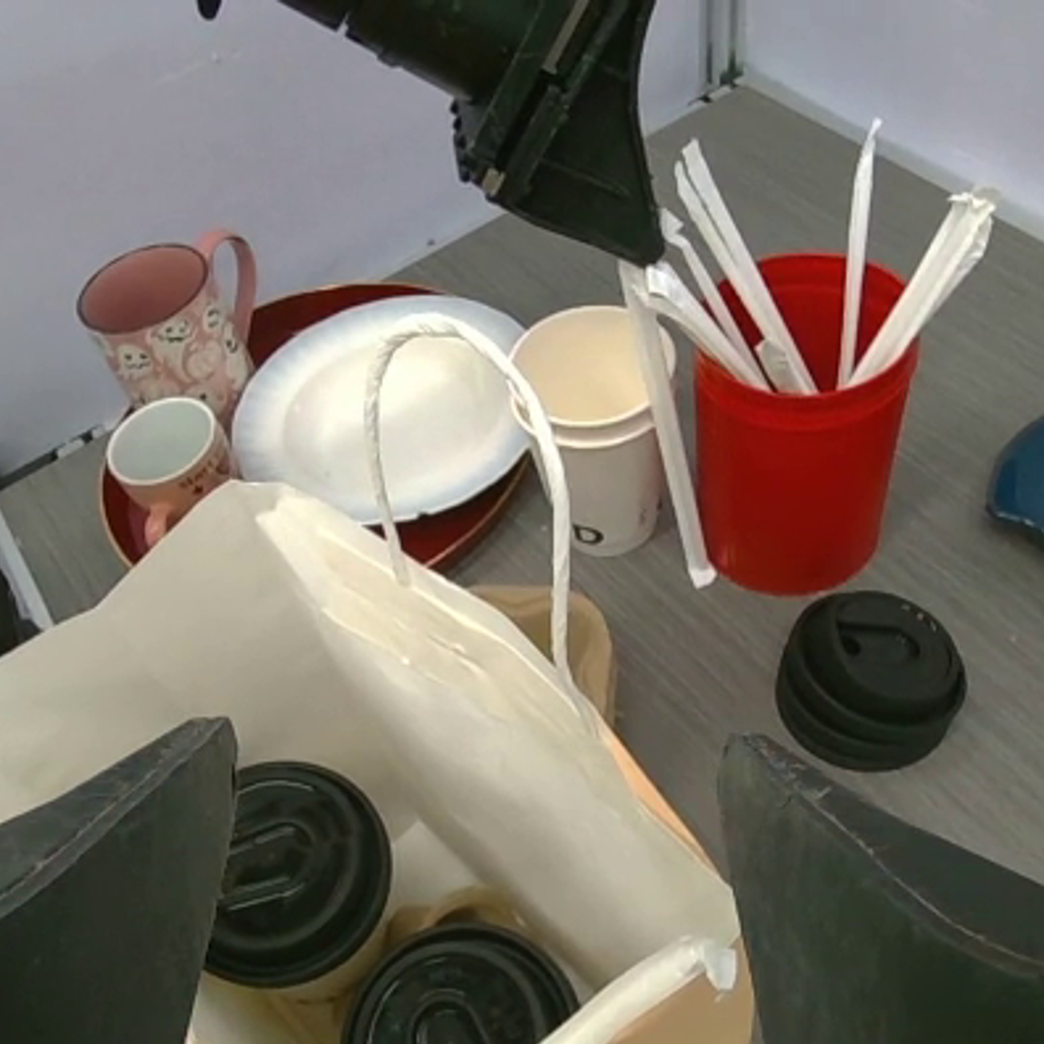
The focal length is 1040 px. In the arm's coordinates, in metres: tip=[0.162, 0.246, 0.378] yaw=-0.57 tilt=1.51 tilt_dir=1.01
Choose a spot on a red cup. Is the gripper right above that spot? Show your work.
Red cup: pixel (794, 467)
Going straight down, the gripper lands at: (564, 1004)
Gap right in the image ≈ 0.111 m
Gap up in the image ≈ 0.287 m
Image right, in the arm's axes = (cos(yaw), sin(yaw)) = (cos(-0.57), sin(-0.57)) = (0.842, -0.540)
Image up, in the arm's axes = (-sin(yaw), cos(yaw)) = (0.540, 0.842)
Move = gap right * image right + gap up * image up = 0.111 * (0.842, -0.540) + 0.287 * (0.540, 0.842) = (0.248, 0.182) m
New position = tip + move = (0.162, 0.246) + (0.248, 0.182) = (0.410, 0.428) m
Distance to move = sqrt(0.248^2 + 0.182^2) = 0.308 m
Lined up (within 0.02 m)? 0.308 >= 0.02, so no
